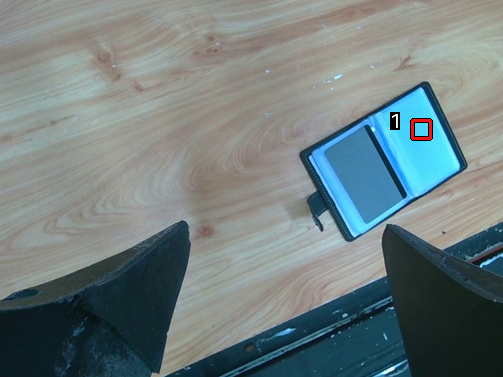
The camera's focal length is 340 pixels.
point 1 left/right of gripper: Right.
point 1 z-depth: 34.8 cm.
